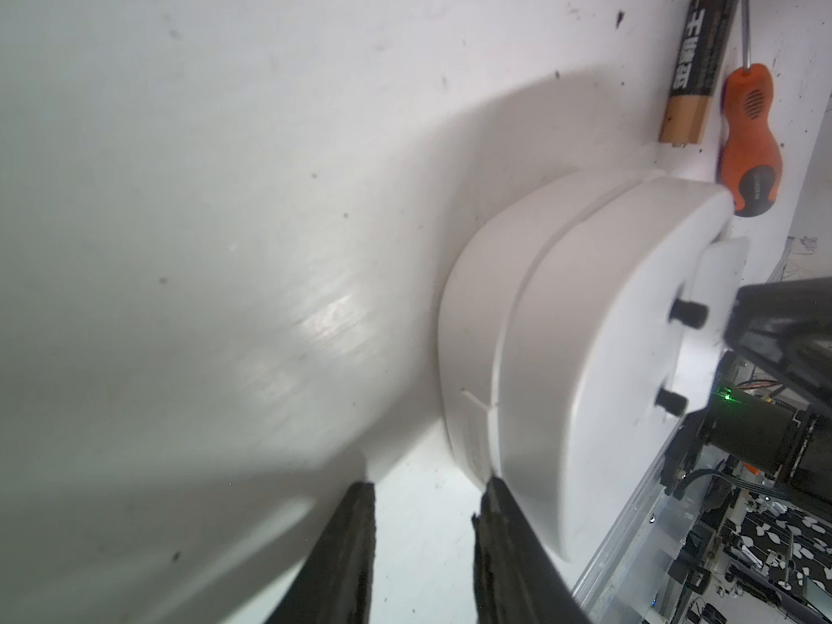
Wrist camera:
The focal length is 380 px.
fingertip centering move for the screwdriver at x=750, y=138 (cm): right by 16.5 / up by 6.4
the screwdriver at x=750, y=138 offset from the jaw tips along pointing direction (cm): 14.1
the battery at x=699, y=66 horizontal side vs hand: right
